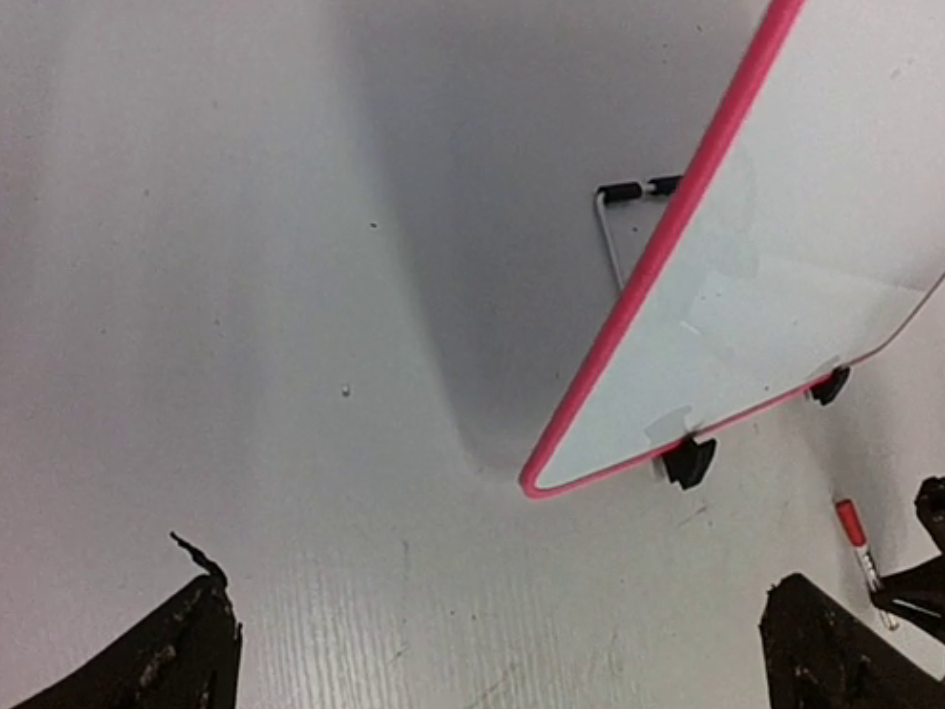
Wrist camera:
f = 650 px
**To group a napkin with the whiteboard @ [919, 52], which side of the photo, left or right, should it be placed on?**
right

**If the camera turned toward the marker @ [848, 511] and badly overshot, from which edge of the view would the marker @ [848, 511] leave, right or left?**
left

